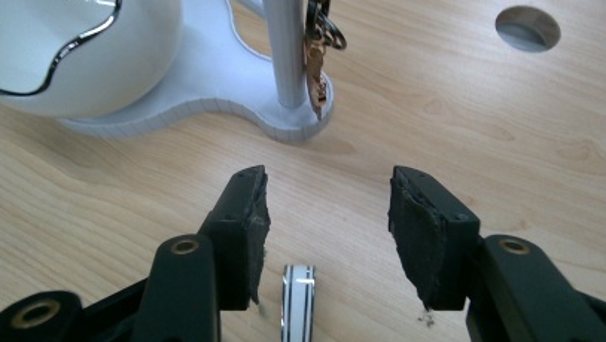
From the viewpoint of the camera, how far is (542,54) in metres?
0.250

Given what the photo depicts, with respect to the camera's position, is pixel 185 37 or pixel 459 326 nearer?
pixel 459 326

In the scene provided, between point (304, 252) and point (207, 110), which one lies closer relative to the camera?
point (304, 252)

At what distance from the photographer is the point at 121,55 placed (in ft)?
0.553

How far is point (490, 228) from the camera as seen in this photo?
0.659 ft

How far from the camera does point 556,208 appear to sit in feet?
0.670

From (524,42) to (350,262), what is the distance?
23.1 centimetres

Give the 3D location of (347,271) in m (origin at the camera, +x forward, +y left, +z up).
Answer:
(0.194, -0.027, -0.061)

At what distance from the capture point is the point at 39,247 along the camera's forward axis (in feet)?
0.675

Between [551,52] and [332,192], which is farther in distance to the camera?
[551,52]

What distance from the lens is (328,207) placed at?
0.210 meters

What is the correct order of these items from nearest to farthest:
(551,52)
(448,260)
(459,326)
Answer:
(448,260) → (459,326) → (551,52)

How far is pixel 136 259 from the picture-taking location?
0.659ft

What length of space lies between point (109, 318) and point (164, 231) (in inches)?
6.11

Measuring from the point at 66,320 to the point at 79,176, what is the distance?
20.9 centimetres

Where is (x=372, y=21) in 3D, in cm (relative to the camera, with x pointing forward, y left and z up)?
(26.9, -5.8, 12.4)

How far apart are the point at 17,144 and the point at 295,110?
20.5 cm

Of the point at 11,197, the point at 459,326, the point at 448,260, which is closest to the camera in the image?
the point at 448,260

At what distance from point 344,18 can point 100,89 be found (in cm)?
19.2

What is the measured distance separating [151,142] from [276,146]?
9.1cm

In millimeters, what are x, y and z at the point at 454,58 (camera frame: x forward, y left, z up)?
(251, -118, 88)

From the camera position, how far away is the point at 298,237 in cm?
20.3

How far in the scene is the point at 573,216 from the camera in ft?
0.662
